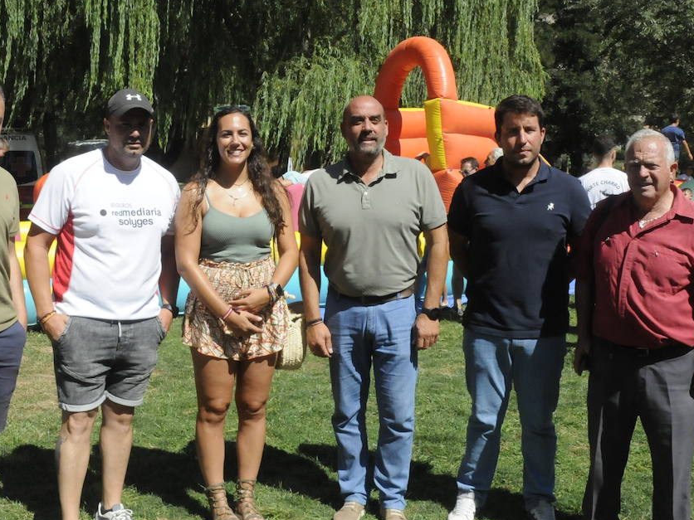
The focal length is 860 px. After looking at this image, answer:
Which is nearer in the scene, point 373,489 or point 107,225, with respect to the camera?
point 107,225

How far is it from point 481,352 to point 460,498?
27.7 inches

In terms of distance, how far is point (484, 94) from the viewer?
13730 mm

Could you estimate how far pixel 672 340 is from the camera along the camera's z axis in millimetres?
3447

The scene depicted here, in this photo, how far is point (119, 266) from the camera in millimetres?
3405

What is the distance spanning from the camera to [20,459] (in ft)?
14.9

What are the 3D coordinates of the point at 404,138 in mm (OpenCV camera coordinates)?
(719, -1534, 11009)

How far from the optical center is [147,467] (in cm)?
453

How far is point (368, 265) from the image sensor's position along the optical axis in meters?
3.70

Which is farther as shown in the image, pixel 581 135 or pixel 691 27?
pixel 581 135

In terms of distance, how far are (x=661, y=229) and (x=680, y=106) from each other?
24.2 meters

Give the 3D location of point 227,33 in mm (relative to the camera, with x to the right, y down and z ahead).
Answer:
(-1830, -3484, 13089)

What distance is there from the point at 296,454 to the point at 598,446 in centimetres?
177

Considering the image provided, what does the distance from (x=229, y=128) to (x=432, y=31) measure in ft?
34.4

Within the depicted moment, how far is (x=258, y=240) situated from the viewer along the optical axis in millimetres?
3638

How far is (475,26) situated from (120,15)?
5.42 metres

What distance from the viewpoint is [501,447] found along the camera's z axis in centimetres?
505

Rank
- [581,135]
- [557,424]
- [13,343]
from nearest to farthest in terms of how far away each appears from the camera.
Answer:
[13,343], [557,424], [581,135]

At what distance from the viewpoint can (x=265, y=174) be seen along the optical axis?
3.70 metres

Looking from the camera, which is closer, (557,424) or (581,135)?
(557,424)

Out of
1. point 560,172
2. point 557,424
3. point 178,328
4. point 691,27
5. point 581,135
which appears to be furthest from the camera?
point 581,135

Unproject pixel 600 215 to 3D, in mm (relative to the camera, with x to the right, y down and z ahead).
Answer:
(1039, -186, 3675)

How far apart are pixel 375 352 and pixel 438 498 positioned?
0.92m
